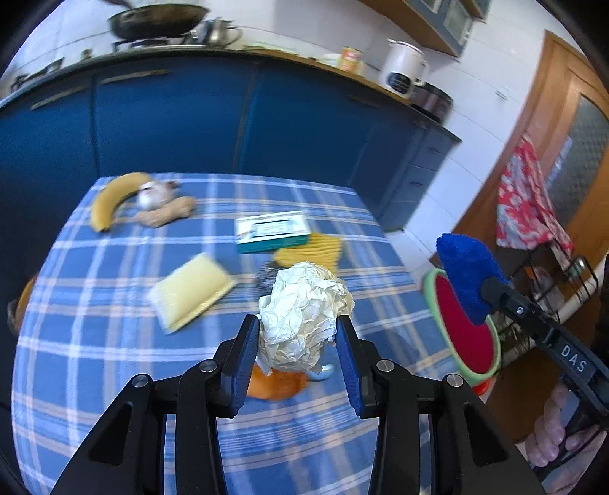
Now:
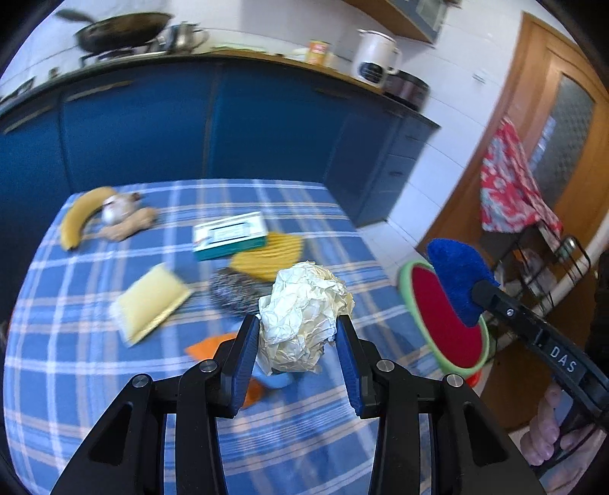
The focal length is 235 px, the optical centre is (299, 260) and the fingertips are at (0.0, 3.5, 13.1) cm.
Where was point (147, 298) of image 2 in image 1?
[190, 286]
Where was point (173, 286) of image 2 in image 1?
[217, 276]
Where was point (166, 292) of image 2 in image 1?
[209, 281]
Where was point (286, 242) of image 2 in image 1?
[325, 242]
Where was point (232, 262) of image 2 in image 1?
[276, 257]
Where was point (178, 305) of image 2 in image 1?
[222, 295]
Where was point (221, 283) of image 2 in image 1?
[270, 276]
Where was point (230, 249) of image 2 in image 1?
[273, 245]
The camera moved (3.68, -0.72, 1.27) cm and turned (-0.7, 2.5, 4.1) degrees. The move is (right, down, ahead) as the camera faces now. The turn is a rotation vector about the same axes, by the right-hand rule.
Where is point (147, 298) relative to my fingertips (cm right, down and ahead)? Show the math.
Same point in image 1: (190, 286)
Lens distortion: too large to triangulate
Estimated depth ≈ 19.2 cm
Right of the camera ≈ -14.7 cm
Down from the camera ≈ 3.8 cm
Offset = (right, down, depth) − fingertips = (-14.7, 3.8, 19.2) − (0.0, 3.5, 13.1) = (-14.7, 0.3, 6.1) cm
If I closed now, would that point be between the fingertips? no
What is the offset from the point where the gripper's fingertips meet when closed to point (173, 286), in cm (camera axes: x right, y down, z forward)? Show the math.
Same point in image 1: (217, 276)
Lens distortion: too large to triangulate
Estimated depth ≈ 21.7 cm
Right of the camera ≈ -13.0 cm
Down from the camera ≈ 2.7 cm
Offset = (right, down, depth) − fingertips = (-13.0, 2.7, 21.7) − (0.0, 3.5, 13.1) = (-13.0, -0.8, 8.6) cm
If I closed now, would that point be between the fingertips? no
